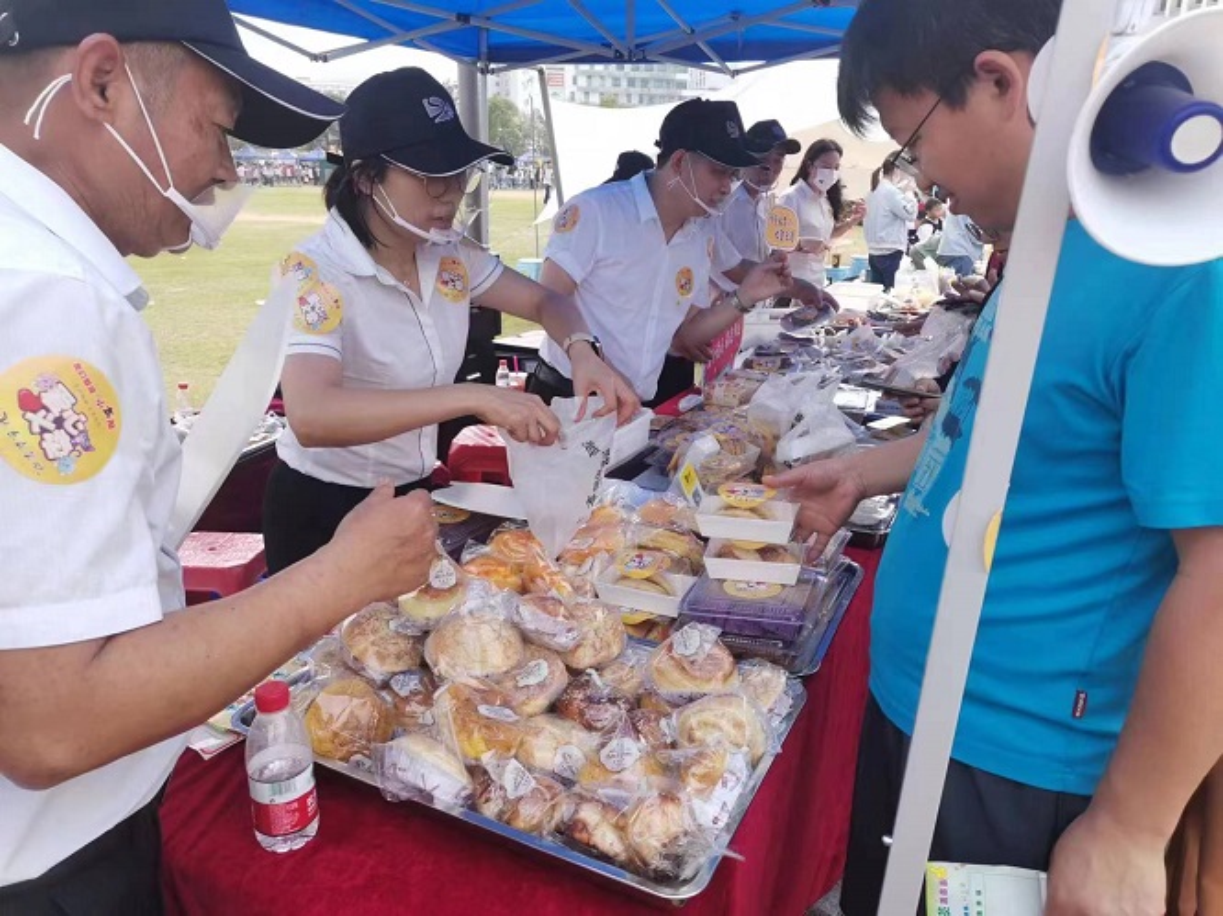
[request] Figure out whether the plastic bag in hand seen at column 562, row 472 or the metal tray seen at column 579, row 856 is nearer the camera. Return JSON.
[reply] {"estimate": "metal tray"}
[request] Please tell me how long the black baseball cap seen at column 410, row 125 is. Give it in feet. Return JSON.
[reply] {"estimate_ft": 0.8}
[request] Give the true size of the white face mask on chin seen at column 195, row 210 along its longest axis. Give it in feet. Return JSON.
[reply] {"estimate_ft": 0.7}
